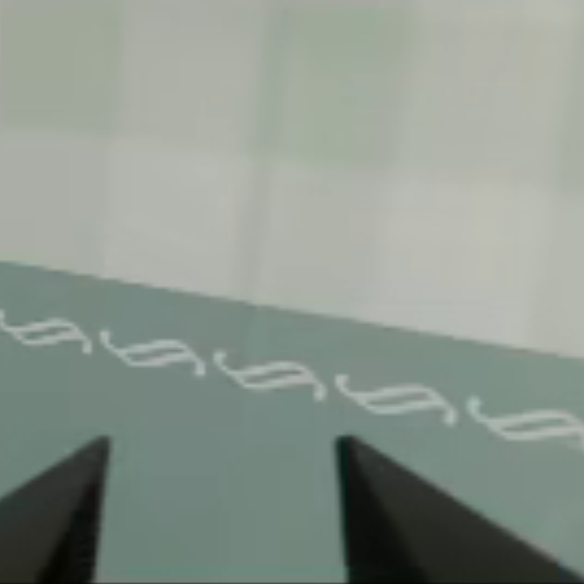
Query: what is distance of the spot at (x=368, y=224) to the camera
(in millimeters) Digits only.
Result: 274
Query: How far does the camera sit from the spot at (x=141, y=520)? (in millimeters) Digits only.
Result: 300
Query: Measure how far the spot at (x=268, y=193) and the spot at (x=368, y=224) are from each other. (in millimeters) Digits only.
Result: 30
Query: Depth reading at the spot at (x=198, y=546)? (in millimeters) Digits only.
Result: 295
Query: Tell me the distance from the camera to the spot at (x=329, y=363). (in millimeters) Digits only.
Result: 281
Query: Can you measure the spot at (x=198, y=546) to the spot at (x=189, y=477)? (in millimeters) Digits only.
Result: 21
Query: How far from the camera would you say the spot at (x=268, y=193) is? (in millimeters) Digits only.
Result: 280
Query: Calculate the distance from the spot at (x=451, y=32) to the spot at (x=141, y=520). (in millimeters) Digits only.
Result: 166
